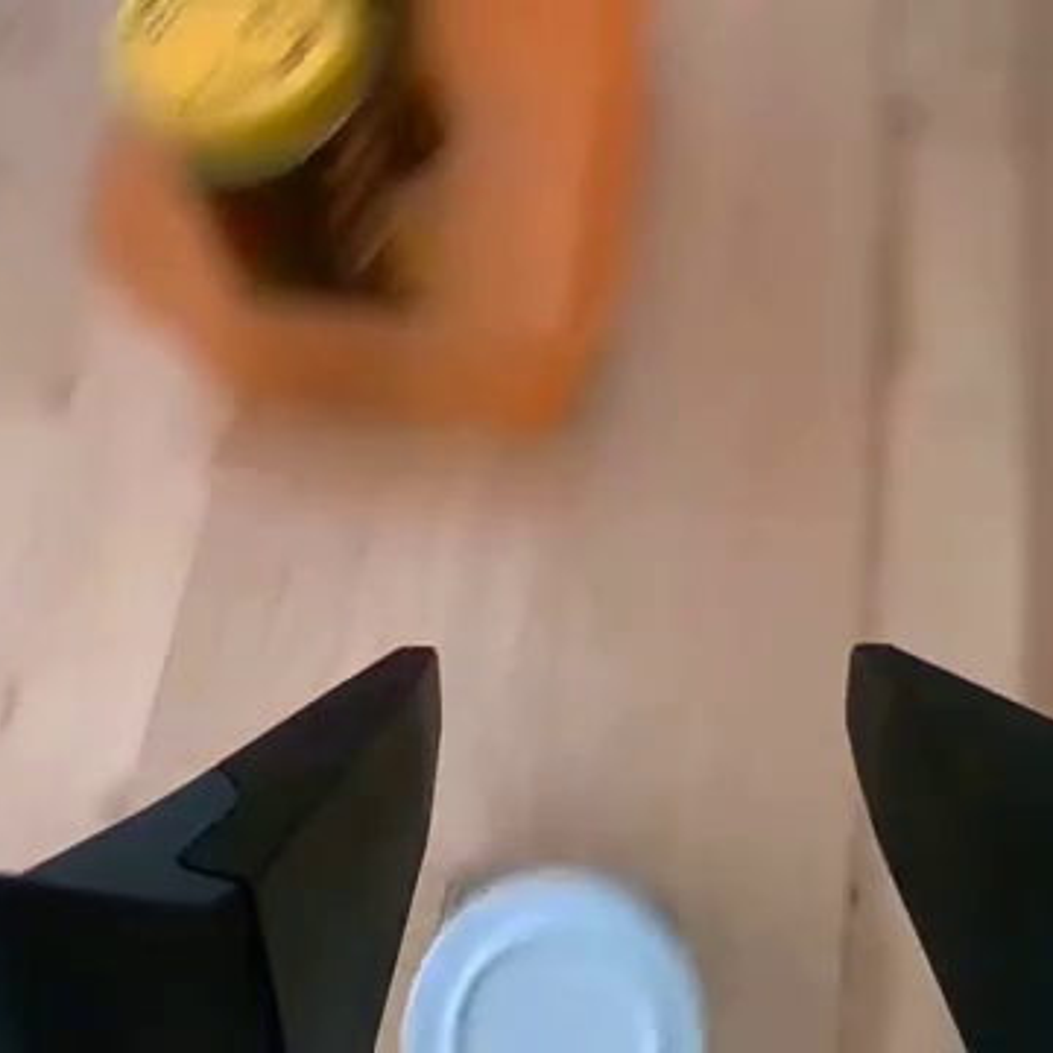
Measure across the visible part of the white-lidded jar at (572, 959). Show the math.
True span ≈ 4.0 cm
Edges: (422, 959), (691, 959)
Apparent span = 691 − 422 = 269 px
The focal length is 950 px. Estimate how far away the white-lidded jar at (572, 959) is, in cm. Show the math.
Distance = focal length × true span / apparent span = 950 × 4.0 / 269 = 14.1 cm
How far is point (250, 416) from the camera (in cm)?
27.6
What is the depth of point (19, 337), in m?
0.281
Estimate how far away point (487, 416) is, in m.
0.275
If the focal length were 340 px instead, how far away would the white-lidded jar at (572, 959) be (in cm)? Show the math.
Distance = focal length × true span / apparent span = 340 × 4.0 / 269 = 5.1 cm
